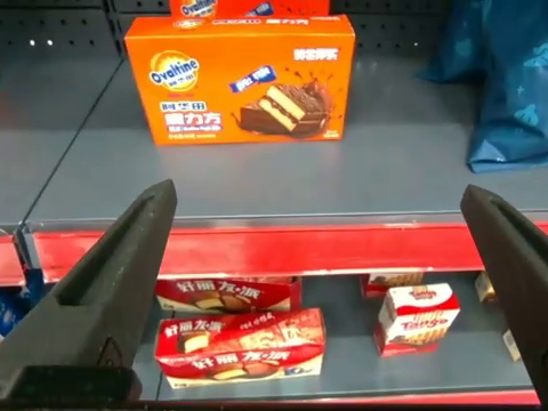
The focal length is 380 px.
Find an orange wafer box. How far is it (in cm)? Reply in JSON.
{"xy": [242, 79], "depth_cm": 31.4}
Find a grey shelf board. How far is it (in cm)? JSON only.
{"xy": [470, 365], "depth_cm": 62.6}
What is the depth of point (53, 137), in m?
0.36
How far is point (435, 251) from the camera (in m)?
0.30
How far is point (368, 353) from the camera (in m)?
0.63
